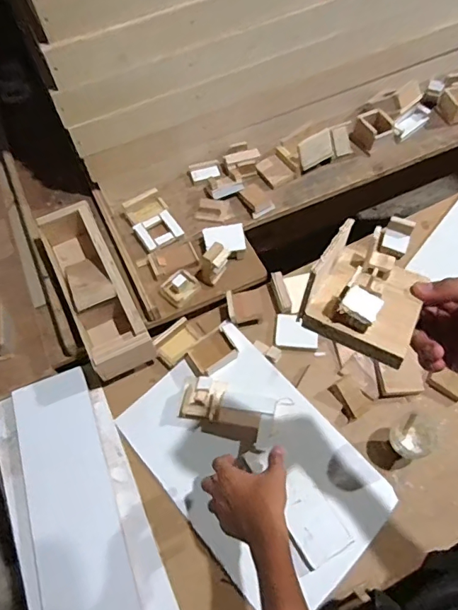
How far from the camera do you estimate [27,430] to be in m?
0.769

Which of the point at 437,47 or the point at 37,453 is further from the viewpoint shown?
the point at 437,47

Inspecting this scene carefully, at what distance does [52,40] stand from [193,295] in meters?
0.477

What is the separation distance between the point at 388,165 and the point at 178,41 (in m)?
0.514

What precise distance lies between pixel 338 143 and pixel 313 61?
0.176 m

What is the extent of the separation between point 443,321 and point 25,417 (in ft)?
2.197

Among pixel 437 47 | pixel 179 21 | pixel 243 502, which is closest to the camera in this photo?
pixel 243 502

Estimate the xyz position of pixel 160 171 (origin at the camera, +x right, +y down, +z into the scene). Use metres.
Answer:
(-0.150, -0.293, 1.015)

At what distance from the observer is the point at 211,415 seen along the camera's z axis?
765 millimetres

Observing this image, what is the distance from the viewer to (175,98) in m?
0.916

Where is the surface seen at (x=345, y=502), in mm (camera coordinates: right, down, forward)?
(175, 297, 702)

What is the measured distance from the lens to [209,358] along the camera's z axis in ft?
2.669

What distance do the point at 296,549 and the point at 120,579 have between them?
0.849 feet

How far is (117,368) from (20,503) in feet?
0.834

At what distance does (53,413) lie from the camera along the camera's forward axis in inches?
31.07

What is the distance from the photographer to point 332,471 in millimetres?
728

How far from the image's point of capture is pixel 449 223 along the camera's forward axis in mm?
955

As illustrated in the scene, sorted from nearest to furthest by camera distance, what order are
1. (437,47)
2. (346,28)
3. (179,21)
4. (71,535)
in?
1. (71,535)
2. (179,21)
3. (346,28)
4. (437,47)

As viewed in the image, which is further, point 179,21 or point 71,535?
point 179,21

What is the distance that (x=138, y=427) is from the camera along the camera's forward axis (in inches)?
30.97

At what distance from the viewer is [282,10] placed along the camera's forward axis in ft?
2.821

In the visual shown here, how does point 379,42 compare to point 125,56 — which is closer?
point 125,56

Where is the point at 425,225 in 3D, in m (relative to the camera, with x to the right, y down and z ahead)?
(0.405, -0.164, 0.964)
